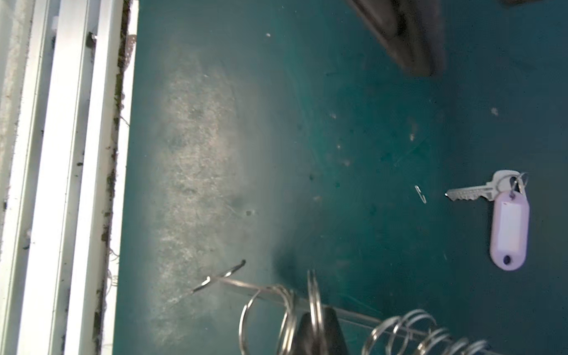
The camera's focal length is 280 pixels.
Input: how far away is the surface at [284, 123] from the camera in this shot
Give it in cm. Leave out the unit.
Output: 19.6
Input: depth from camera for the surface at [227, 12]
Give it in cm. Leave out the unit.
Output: 20.8
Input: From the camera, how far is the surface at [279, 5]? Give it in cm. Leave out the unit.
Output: 20.5
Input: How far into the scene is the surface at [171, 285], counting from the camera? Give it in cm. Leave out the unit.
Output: 19.4
